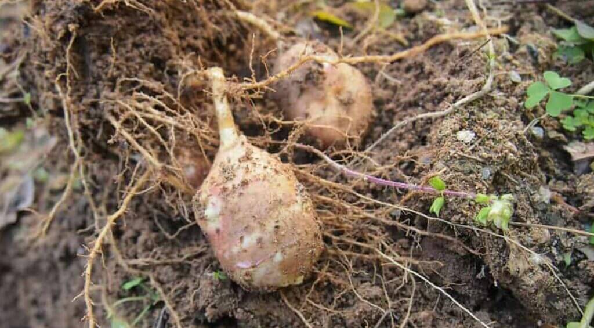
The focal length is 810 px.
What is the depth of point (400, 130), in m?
0.303
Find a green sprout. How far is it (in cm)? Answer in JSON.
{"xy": [486, 212], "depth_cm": 24.9}
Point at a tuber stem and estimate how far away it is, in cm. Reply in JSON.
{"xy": [379, 179], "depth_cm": 27.6}
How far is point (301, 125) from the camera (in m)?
0.297
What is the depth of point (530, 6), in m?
0.323
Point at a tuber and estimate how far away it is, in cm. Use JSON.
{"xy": [255, 210], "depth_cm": 26.9}
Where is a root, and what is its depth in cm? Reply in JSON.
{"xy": [373, 59], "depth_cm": 29.9}
